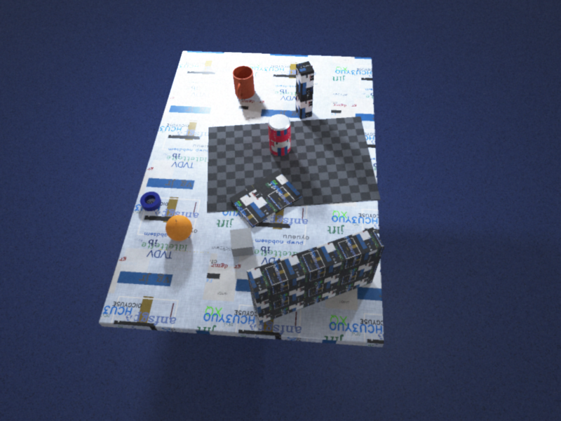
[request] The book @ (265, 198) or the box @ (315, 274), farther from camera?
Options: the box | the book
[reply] the book
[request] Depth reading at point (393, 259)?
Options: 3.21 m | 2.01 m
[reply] 2.01 m
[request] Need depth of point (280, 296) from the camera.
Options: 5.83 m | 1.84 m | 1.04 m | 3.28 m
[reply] 1.04 m
